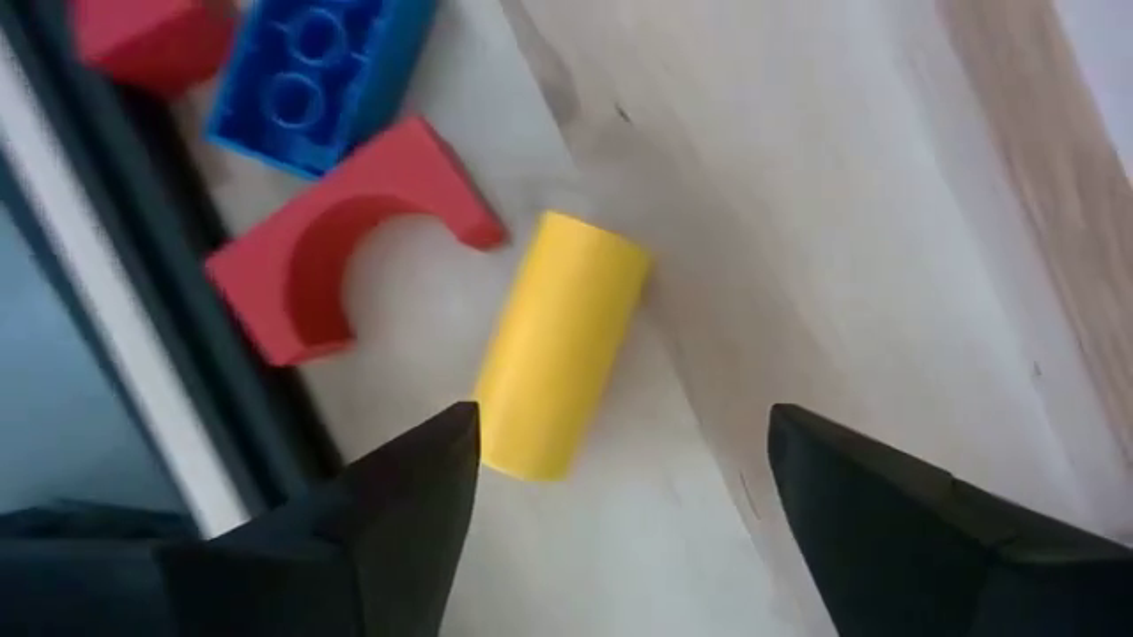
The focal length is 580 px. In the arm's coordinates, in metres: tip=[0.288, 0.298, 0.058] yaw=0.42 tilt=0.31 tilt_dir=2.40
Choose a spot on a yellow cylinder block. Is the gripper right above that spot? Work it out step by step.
Yellow cylinder block: pixel (576, 292)
Where the gripper would land: (632, 379)
Error right in the image ≈ -0.012 m
Error up in the image ≈ 0.025 m
Image right, in the arm's axes = (cos(yaw), sin(yaw)) = (cos(0.42), sin(0.42)) = (0.913, 0.408)
Image up, in the arm's axes = (-sin(yaw), cos(yaw)) = (-0.408, 0.913)
Move = error right × image right + error up × image up = -0.012 × (0.913, 0.408) + 0.025 × (-0.408, 0.913) = (-0.021, 0.018) m
Target = tip + move = (0.288, 0.298) + (-0.021, 0.018) = (0.267, 0.316) m
Distance to move = √((-0.021)² + 0.018²) = 0.028 m
Lined up (within 0.02 m)? 0.028 ≥ 0.02, so no
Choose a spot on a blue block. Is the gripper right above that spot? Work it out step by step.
Blue block: pixel (324, 59)
Where the gripper would land: (632, 379)
Error right in the image ≈ -0.074 m
Error up in the image ≈ 0.082 m
Image right, in the arm's axes = (cos(yaw), sin(yaw)) = (cos(0.42), sin(0.42)) = (0.913, 0.408)
Image up, in the arm's axes = (-sin(yaw), cos(yaw)) = (-0.408, 0.913)
Move = error right × image right + error up × image up = -0.074 × (0.913, 0.408) + 0.082 × (-0.408, 0.913) = (-0.101, 0.045) m
Target = tip + move = (0.288, 0.298) + (-0.101, 0.045) = (0.187, 0.343) m
Distance to move = √((-0.101)² + 0.045²) = 0.111 m
Lined up (within 0.02 m)? 0.111 ≥ 0.02, so no
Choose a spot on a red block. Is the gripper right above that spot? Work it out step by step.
Red block: pixel (277, 271)
Where the gripper would land: (632, 379)
Error right in the image ≈ -0.081 m
Error up in the image ≈ 0.031 m
Image right, in the arm's axes = (cos(yaw), sin(yaw)) = (cos(0.42), sin(0.42)) = (0.913, 0.408)
Image up, in the arm's axes = (-sin(yaw), cos(yaw)) = (-0.408, 0.913)
Move = error right × image right + error up × image up = -0.081 × (0.913, 0.408) + 0.031 × (-0.408, 0.913) = (-0.087, -0.005) m
Target = tip + move = (0.288, 0.298) + (-0.087, -0.005) = (0.201, 0.293) m
Distance to move = √((-0.087)² + (-0.005)²) = 0.087 m
Lined up (within 0.02 m)? 0.087 ≥ 0.02, so no
